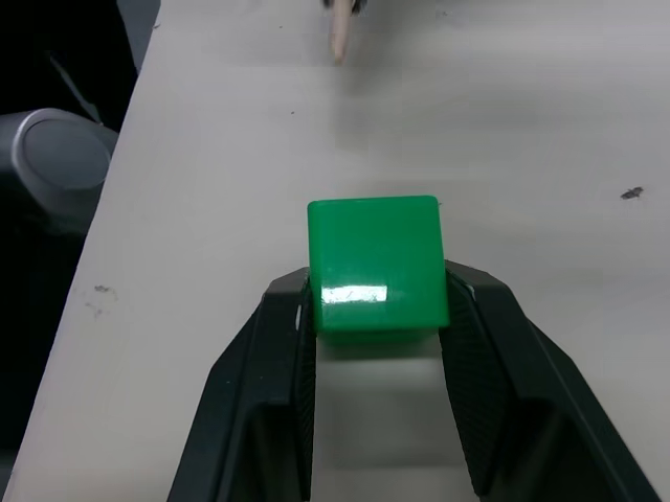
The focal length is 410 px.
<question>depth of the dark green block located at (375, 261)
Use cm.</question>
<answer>About 8.4 cm</answer>
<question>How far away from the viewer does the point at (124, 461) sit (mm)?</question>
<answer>About 93 mm</answer>
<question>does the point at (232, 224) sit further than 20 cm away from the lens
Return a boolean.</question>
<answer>False</answer>
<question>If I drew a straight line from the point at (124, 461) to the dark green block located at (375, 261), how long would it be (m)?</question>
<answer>About 0.073 m</answer>
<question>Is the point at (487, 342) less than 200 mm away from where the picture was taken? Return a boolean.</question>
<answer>True</answer>
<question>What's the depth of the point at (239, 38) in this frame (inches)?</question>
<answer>About 6.1 in</answer>
